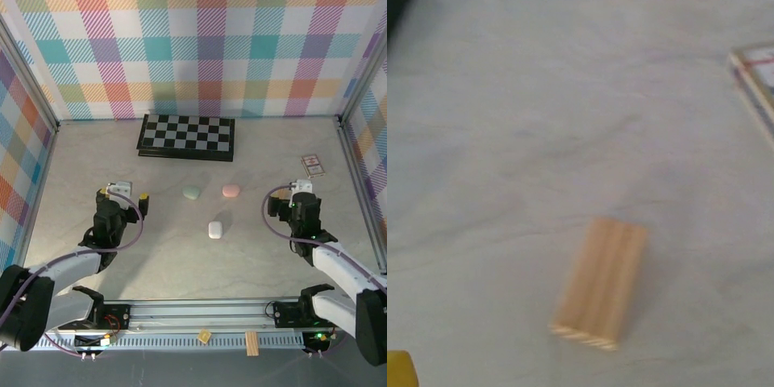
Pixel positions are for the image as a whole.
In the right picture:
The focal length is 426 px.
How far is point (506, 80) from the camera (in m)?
0.297
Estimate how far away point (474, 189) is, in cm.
24.4
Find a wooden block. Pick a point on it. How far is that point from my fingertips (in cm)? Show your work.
Where the fingertips would meet: pixel (626, 372), depth ≈ 9.3 cm
Wooden block: pixel (600, 282), depth ≈ 19.9 cm
Forward = object depth − fingertip depth = 19.9 − 9.3 = 10.6 cm
Right of the fingertips ≈ -1.0 cm
Down from the fingertips ≈ -0.2 cm
Straight-line distance = √(forward² + right² + down²) = √(10.6² + (-1.0)² + (-0.2)²) = 10.6 cm
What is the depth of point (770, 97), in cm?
26.6
